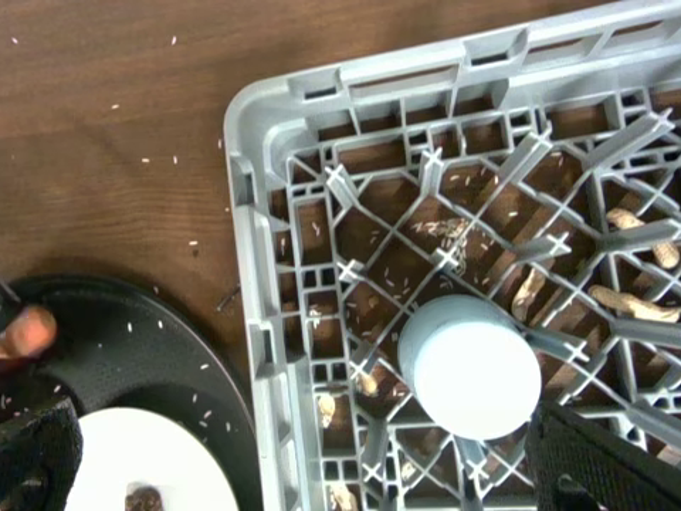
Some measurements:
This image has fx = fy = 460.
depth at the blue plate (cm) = not in frame
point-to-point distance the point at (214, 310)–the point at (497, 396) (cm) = 22
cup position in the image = (470, 364)
